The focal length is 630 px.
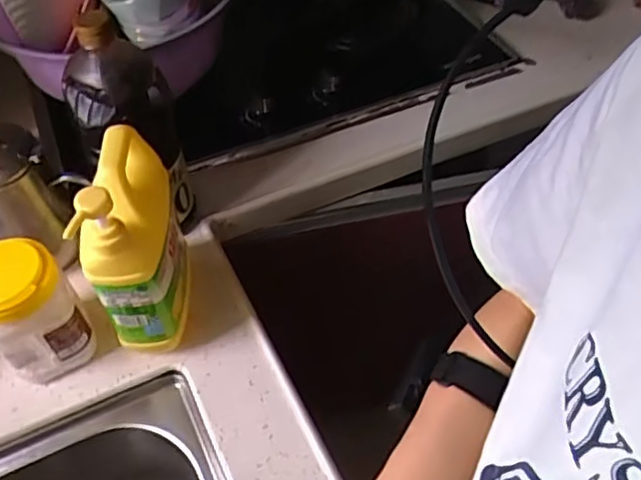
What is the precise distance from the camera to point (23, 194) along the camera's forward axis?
666mm

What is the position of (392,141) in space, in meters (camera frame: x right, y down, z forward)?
(0.101, -0.138, 0.881)

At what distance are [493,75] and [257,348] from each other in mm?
575

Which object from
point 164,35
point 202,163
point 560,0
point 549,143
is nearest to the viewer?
point 549,143

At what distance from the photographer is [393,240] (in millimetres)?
918

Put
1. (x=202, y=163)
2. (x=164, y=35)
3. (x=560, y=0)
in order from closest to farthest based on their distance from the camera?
(x=164, y=35), (x=202, y=163), (x=560, y=0)

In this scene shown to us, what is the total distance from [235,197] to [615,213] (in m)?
0.58

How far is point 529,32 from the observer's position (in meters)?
1.05

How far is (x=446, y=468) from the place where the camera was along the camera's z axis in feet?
1.39

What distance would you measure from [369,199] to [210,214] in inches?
9.06

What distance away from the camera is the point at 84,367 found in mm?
672

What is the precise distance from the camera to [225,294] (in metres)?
0.75

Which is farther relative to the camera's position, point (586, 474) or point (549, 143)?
point (549, 143)

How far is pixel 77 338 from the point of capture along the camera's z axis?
0.65 meters

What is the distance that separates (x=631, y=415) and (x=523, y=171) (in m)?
0.17

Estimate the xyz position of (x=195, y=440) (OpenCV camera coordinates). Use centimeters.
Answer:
(-13.3, 21.2, 66.2)

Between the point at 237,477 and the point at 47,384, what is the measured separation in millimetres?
232

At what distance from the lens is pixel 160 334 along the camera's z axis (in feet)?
2.09

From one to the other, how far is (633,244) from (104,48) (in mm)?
512

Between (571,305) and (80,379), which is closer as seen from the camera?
(571,305)

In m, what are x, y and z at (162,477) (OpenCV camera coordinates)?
(-0.189, 0.284, 0.749)

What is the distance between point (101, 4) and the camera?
729 mm

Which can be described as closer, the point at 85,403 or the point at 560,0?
the point at 85,403
